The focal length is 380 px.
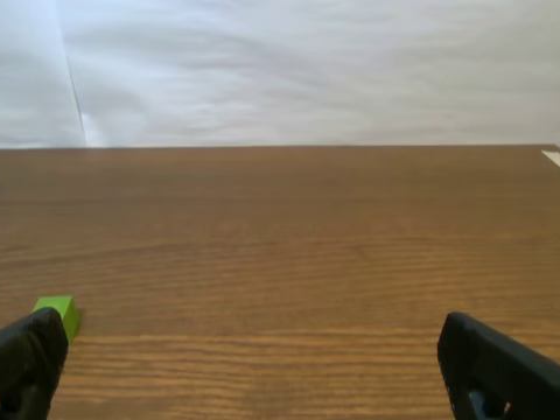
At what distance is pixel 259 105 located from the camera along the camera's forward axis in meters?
0.59

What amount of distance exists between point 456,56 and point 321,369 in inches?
20.22

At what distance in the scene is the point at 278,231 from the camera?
1.420 ft

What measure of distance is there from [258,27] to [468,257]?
1.314 ft

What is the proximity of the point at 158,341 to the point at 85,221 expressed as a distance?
0.681 ft

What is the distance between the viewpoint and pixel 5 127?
0.57m

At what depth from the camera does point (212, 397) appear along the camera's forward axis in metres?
0.26

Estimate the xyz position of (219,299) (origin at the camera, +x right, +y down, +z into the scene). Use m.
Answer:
(-0.055, 0.081, 0.340)

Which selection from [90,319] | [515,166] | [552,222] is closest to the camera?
[90,319]

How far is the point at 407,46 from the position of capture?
22.43 inches

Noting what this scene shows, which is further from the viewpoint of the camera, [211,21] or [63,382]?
[211,21]

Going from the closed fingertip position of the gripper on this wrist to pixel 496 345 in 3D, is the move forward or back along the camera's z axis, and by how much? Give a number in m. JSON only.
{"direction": "back", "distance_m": 0.020}

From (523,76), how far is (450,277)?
413 mm

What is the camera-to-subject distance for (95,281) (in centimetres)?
34.8

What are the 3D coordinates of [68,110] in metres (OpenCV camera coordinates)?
(-0.327, -0.154, 0.564)

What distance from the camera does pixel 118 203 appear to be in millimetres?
465

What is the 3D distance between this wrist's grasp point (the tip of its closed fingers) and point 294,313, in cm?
24.3

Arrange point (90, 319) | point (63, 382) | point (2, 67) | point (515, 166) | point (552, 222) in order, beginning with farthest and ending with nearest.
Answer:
point (515, 166), point (2, 67), point (552, 222), point (90, 319), point (63, 382)

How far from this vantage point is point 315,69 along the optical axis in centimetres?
57.4

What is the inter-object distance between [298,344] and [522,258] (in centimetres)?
26.7

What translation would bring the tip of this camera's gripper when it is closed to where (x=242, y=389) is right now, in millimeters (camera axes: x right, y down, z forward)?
(-21, 98, 171)

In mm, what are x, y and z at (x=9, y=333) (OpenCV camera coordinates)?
(-61, 28, 81)

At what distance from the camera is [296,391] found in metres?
0.27

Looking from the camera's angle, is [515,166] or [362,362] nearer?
[362,362]

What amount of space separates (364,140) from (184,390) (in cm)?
49.7

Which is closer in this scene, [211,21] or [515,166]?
[211,21]

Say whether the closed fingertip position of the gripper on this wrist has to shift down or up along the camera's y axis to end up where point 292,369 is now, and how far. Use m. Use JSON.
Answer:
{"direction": "down", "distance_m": 0.089}
